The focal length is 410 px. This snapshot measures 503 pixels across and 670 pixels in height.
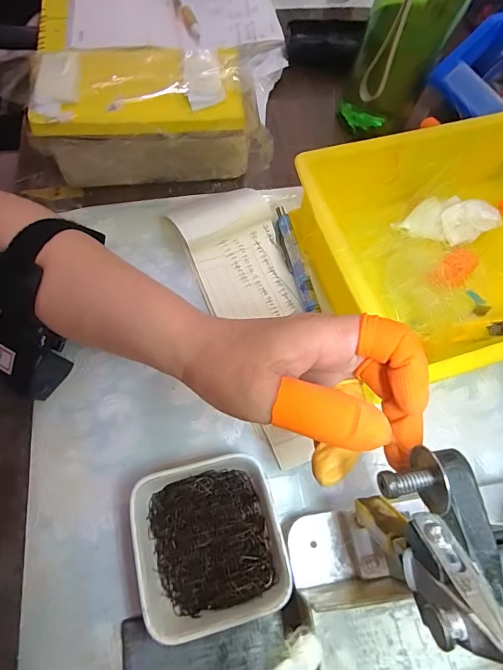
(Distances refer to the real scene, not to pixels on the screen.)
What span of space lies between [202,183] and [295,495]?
26.9 cm

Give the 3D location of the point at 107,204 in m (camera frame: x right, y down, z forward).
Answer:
(-0.129, -0.118, 0.348)

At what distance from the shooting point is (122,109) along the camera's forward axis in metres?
0.28

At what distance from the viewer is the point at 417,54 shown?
34.0cm

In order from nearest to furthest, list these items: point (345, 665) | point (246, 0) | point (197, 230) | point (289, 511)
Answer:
1. point (345, 665)
2. point (289, 511)
3. point (197, 230)
4. point (246, 0)

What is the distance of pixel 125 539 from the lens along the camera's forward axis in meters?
0.26

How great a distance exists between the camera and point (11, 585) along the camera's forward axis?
24.8 cm

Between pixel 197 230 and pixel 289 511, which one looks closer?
pixel 289 511

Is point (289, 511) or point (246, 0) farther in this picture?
point (246, 0)

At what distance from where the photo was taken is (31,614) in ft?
0.80

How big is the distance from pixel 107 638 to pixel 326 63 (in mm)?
524

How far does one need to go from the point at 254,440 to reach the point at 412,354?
142mm

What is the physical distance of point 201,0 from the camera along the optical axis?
1.521 ft

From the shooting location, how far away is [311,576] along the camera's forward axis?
0.818ft

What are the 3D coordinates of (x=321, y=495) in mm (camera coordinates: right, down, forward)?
(43, 101, 285)

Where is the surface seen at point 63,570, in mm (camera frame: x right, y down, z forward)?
(-113, 137, 254)

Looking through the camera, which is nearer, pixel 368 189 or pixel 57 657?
pixel 57 657

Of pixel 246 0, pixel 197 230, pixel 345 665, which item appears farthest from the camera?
pixel 246 0

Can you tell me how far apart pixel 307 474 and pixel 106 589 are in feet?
0.46

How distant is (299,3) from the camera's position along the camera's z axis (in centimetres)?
50.2

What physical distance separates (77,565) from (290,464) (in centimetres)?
14.3

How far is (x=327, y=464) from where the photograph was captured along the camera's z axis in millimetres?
201

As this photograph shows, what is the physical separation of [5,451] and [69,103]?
246 mm
